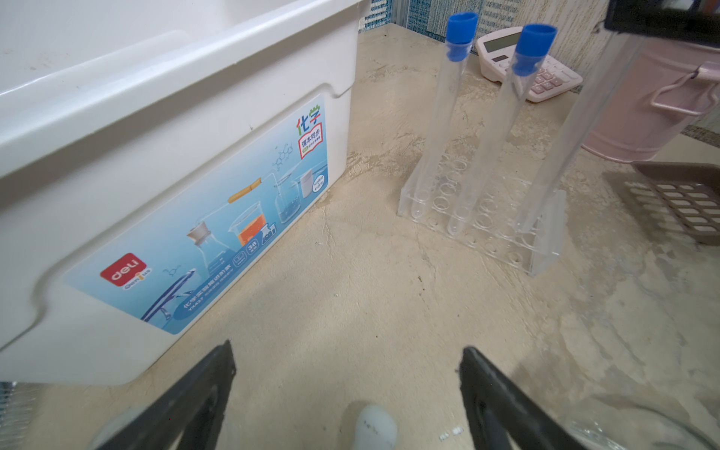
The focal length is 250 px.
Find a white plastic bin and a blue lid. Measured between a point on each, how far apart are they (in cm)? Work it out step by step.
White plastic bin: at (153, 96), depth ≈ 9.7 cm
Blue lid: at (463, 21), depth ≈ 13.6 cm
Difference across the image ≈ 14.9 cm
Depth difference = 13.6 - 9.7 = 3.9 cm
Total distance = sqrt(difference across the image^2 + depth difference^2) = sqrt(14.9^2 + 3.9^2) = 15.4 cm
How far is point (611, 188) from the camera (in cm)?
28.0
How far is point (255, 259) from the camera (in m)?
0.227
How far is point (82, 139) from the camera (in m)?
0.092
